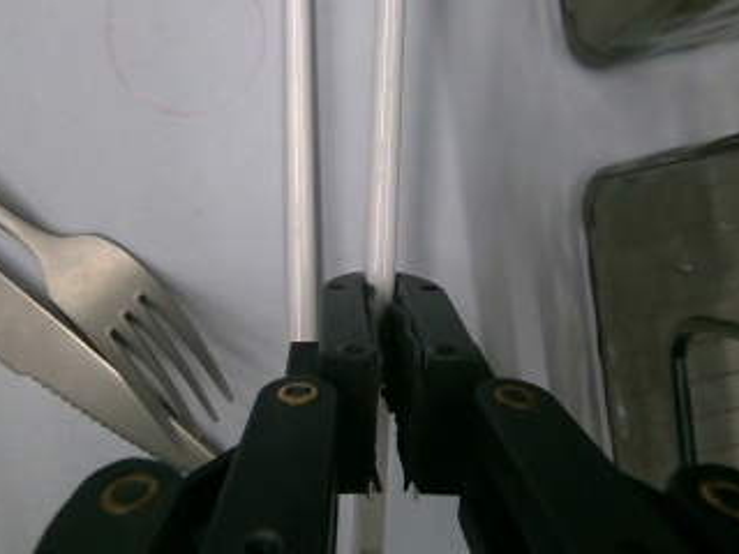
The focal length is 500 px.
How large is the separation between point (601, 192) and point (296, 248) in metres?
0.077

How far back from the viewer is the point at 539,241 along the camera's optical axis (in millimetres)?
135

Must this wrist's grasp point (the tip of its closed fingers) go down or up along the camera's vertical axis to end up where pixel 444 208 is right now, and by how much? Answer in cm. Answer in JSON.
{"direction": "up", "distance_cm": 2.4}

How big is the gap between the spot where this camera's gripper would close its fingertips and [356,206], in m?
0.028

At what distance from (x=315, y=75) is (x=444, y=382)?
0.282ft

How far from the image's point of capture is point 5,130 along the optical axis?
0.115 metres

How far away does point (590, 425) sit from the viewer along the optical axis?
0.463 feet

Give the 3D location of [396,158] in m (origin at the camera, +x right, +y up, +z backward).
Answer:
(0.006, 0.028, -0.121)

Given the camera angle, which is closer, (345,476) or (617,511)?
(617,511)

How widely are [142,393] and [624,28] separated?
0.142 metres

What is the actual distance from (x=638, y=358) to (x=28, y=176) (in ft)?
0.501

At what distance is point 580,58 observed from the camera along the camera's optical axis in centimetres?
13.1

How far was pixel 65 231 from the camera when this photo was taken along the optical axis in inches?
4.68

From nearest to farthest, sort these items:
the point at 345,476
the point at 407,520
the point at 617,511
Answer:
the point at 617,511
the point at 345,476
the point at 407,520

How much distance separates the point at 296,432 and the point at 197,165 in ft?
0.278

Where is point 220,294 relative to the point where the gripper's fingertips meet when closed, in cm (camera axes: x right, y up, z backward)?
(-3.7, 0.2, -1.2)

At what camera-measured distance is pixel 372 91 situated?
0.123 metres

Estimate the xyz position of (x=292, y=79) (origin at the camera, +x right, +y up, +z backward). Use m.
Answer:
(-0.019, 0.049, -0.122)

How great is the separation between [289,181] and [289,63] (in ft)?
0.094

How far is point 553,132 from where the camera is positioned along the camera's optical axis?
5.22 inches

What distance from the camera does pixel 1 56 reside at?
113 mm

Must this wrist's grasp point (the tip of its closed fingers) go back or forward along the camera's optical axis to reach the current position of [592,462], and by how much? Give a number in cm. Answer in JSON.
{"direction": "back", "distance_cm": 5.6}

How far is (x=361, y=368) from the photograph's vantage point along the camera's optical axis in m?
0.072

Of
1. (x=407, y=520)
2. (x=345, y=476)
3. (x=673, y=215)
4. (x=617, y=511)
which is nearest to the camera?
(x=617, y=511)

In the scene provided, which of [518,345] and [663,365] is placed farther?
[518,345]

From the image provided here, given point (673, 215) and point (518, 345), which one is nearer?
point (673, 215)

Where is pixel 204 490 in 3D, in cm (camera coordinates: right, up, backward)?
(-2.0, -2.6, -6.0)
